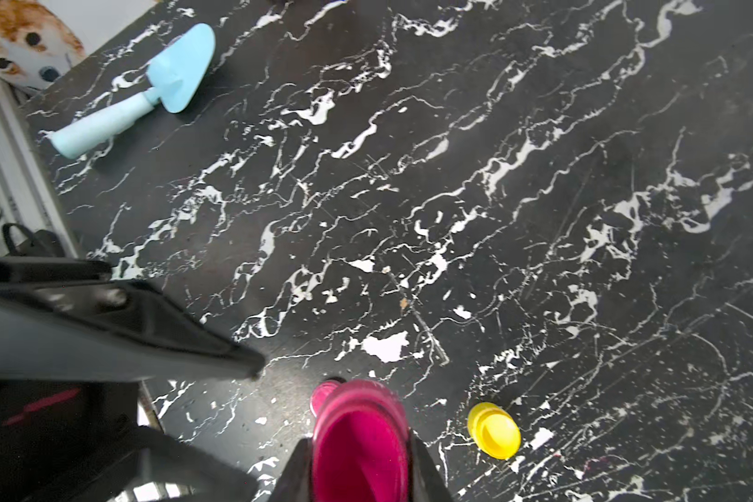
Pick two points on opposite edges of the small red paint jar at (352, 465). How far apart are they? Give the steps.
True size ≈ 2.6 cm
Endpoints: (312, 465), (407, 465)
Size in pixels = 407 − 312 = 95 px
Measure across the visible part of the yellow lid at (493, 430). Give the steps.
True size ≈ 3.2 cm
Endpoints: (475, 443), (512, 418)
Size in pixels = √((512 − 475)² + (443 − 418)²) = 45 px
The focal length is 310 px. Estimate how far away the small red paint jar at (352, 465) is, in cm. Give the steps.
Depth = focal length × true size / size in pixels = 310 × 2.6 / 95 = 8.5 cm
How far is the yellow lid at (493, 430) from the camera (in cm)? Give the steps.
Depth = focal length × true size / size in pixels = 310 × 3.2 / 45 = 22.0 cm
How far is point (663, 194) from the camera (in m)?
0.266
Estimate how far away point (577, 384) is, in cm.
25.5
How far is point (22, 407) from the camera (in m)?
0.103
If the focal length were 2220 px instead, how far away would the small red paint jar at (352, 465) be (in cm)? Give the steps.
Depth = focal length × true size / size in pixels = 2220 × 2.6 / 95 = 60.8 cm
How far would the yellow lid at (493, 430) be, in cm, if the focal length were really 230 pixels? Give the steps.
Depth = focal length × true size / size in pixels = 230 × 3.2 / 45 = 16.4 cm
